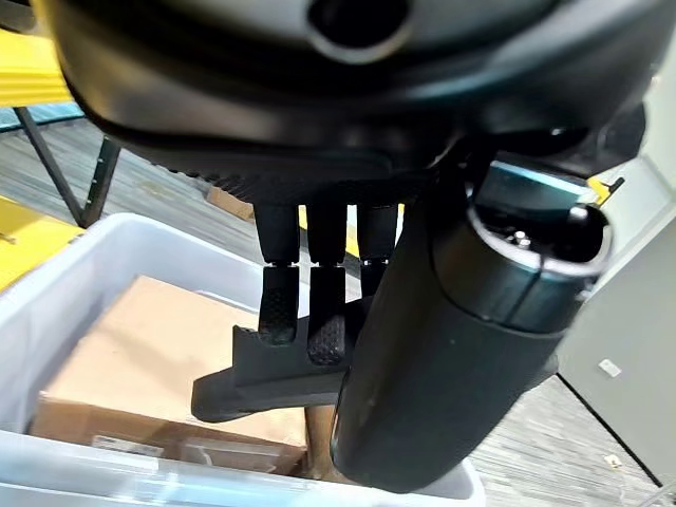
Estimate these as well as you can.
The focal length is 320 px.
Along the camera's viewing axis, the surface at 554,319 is 6.1 cm out.
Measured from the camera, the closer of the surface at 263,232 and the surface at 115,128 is the surface at 115,128.
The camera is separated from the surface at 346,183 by 7.4 cm.
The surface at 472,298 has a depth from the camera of 6.1 cm.
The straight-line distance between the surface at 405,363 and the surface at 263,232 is 8.5 cm.
